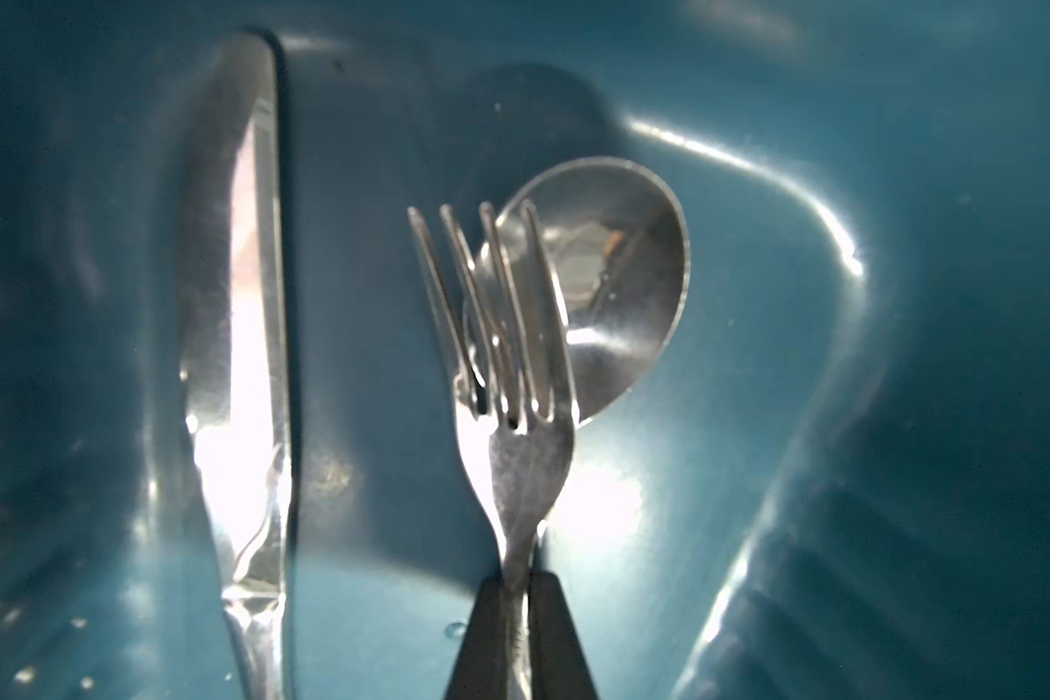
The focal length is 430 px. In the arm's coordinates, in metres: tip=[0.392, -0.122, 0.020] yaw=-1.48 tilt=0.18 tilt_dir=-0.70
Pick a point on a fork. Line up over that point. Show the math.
Fork: at (517, 420)
Where the gripper would land: (501, 582)
Error right in the picture ≈ 0.003 m
Error up in the picture ≈ 0.042 m
Picture right, in the arm's axes = (cos(yaw), sin(yaw)) = (cos(-1.48), sin(-1.48)) = (0.091, -0.996)
Picture up, in the arm's axes = (-sin(yaw), cos(yaw)) = (0.996, 0.091)
Move = error right × picture right + error up × picture up = 0.003 × (0.091, -0.996) + 0.042 × (0.996, 0.091) = (0.042, 0.001) m
Goal = tip + move = (0.392, -0.122) + (0.042, 0.001) = (0.434, -0.121) m
Distance to move = √(0.042² + 0.001²) = 0.042 m
Lined up already (within 0.02 m)? 0.042 ≥ 0.02, so no
